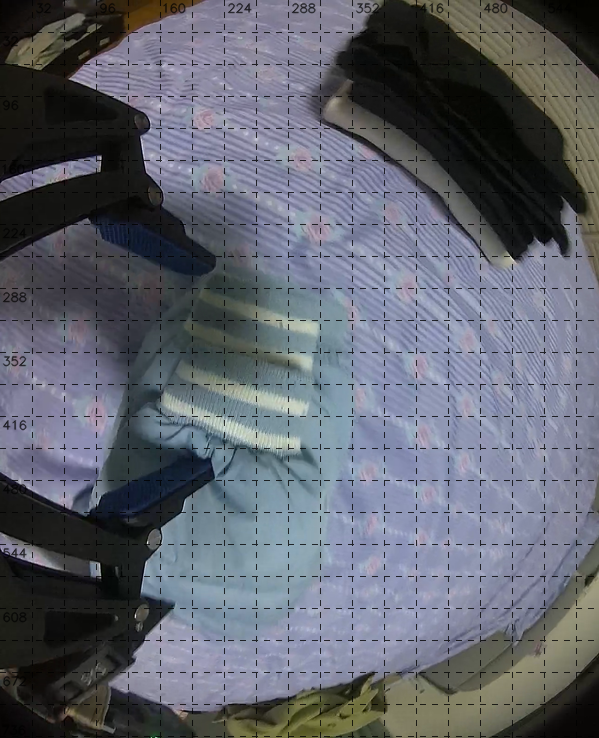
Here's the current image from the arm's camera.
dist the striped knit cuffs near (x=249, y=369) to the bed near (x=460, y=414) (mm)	217
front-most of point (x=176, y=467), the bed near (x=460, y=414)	point (x=176, y=467)
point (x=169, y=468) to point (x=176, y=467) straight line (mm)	3
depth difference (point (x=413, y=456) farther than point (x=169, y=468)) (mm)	122
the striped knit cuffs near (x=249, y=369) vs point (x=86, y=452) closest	striped knit cuffs near (x=249, y=369)
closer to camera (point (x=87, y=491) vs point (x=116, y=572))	point (x=116, y=572)
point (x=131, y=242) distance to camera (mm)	72
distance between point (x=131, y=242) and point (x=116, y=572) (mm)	99
